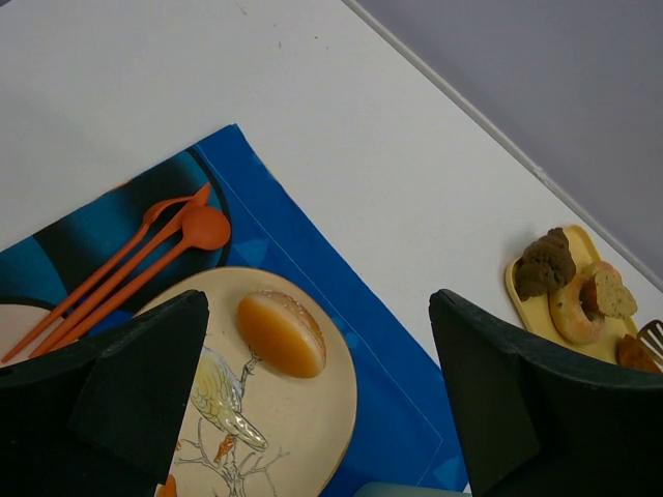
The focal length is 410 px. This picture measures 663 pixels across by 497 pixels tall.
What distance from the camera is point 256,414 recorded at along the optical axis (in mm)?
318

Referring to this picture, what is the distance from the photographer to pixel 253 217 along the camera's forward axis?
1.222 feet

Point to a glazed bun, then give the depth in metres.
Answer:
(281, 333), 0.300 metres

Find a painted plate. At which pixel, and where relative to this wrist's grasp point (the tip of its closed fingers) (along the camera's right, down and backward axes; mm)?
[300,424], offset (-21, 122, -179)

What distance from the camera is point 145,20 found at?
38.3 centimetres

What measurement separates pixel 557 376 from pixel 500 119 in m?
0.621

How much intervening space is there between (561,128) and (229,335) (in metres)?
0.546

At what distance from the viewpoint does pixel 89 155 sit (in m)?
0.323

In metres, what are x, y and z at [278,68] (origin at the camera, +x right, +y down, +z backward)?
(-0.062, -0.203, -0.441)

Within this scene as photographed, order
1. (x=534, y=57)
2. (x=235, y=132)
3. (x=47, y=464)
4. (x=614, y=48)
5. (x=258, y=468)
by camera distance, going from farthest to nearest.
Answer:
(x=534, y=57) → (x=614, y=48) → (x=235, y=132) → (x=258, y=468) → (x=47, y=464)

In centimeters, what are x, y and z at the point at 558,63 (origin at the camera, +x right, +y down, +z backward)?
(28.9, -24.5, -51.6)

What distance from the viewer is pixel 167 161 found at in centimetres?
34.7

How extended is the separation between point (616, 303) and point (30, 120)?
658 millimetres

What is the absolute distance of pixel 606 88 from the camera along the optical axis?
515 mm

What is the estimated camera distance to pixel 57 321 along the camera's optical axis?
0.279 m

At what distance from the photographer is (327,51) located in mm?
486

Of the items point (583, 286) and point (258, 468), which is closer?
point (258, 468)

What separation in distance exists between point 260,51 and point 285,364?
0.333 metres

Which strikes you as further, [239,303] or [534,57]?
[534,57]
